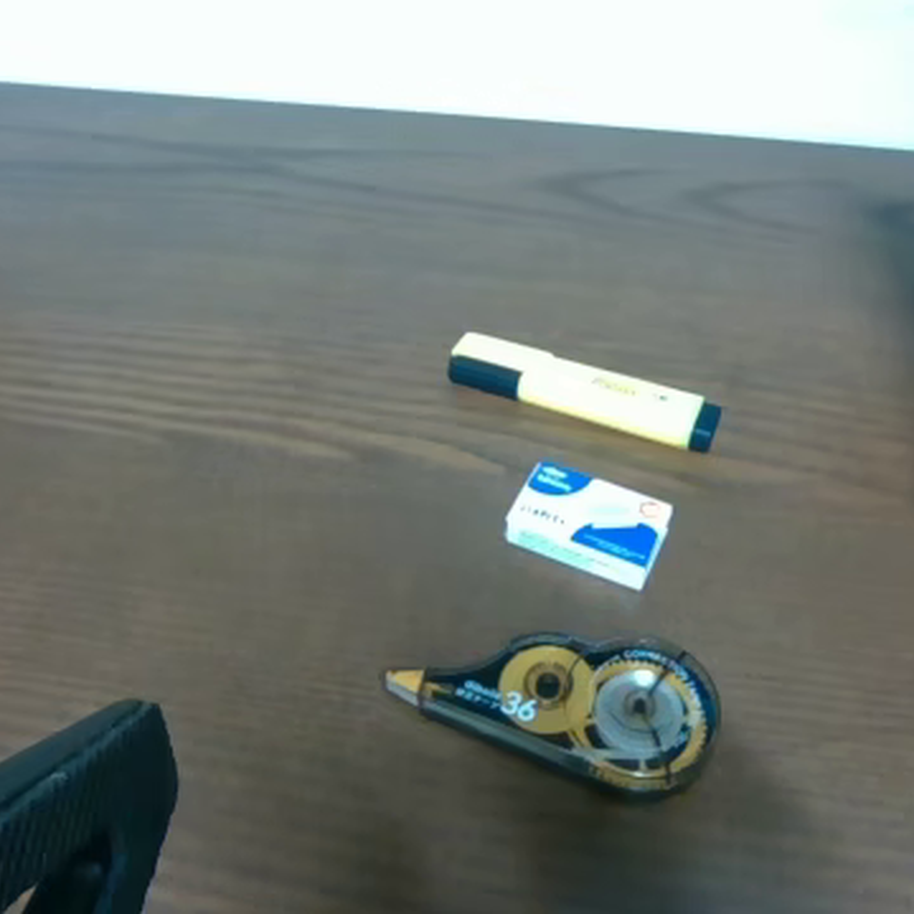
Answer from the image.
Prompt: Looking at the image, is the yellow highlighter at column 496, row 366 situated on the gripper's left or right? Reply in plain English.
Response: That's left.

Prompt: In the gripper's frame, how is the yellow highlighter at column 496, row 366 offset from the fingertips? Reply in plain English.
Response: The gripper should go 20 mm left, 47 mm down and 261 mm forward.

